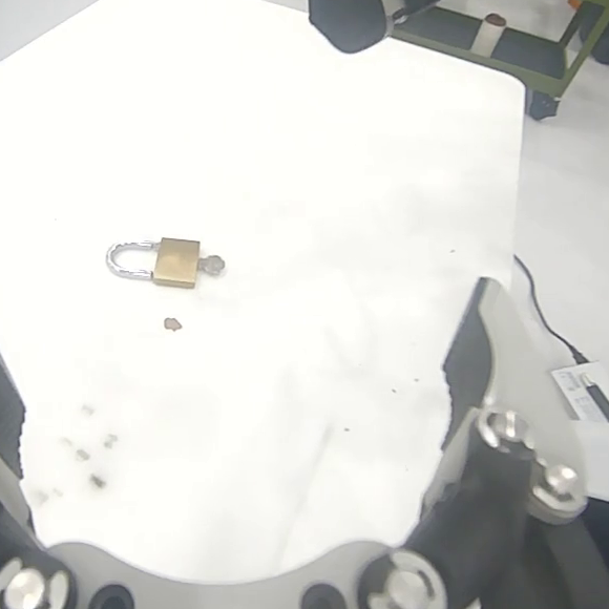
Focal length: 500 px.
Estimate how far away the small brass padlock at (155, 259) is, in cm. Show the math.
Real size ≈ 9.6 cm
Edge pixels: (107, 254), (224, 268)
Apparent size = √((224 − 107)² + (268 − 254)²) = 118 px
Depth = focal length × real size ÷ apparent size = 500 × 9.6 ÷ 118 = 40.7 cm
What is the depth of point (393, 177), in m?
0.513
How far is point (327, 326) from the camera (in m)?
0.388
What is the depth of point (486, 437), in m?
0.082
